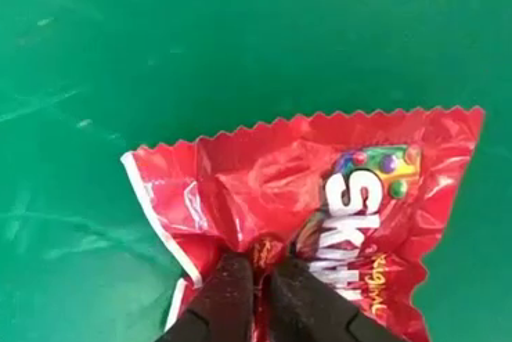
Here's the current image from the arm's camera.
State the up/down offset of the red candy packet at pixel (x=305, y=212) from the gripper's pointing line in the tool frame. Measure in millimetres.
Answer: 21 millimeters up
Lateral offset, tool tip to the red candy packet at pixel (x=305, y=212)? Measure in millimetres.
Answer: 8 millimeters right
